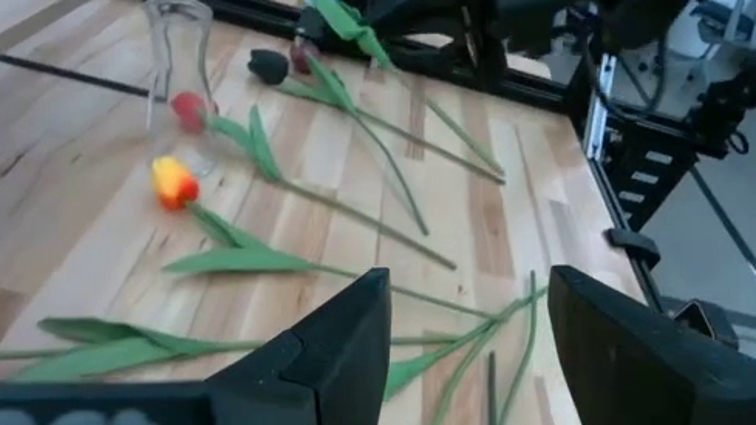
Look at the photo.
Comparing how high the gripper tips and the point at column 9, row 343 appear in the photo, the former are higher.
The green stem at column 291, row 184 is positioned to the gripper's left.
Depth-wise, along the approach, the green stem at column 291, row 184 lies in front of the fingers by 35.3 cm.
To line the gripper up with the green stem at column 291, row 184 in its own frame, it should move 14.2 cm to the left and 9.0 cm down.
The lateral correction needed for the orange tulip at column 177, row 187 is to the left.
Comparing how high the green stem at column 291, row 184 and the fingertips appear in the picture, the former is higher.
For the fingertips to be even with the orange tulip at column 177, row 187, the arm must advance 27.7 cm.
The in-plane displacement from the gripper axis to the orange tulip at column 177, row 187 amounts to 21.1 cm to the left and 6.8 cm down.
